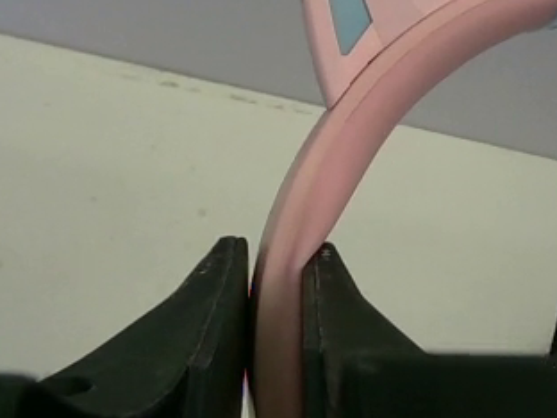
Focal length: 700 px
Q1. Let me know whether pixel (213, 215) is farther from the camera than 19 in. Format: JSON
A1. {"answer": true}

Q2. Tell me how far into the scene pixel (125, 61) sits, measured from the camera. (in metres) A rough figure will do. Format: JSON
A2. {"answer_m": 0.72}

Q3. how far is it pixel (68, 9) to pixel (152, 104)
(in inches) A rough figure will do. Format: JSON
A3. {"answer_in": 5}

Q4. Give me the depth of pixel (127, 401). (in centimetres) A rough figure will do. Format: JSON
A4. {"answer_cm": 7}

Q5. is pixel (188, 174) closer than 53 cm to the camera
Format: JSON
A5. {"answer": false}

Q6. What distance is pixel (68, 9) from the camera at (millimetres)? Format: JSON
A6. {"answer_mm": 666}

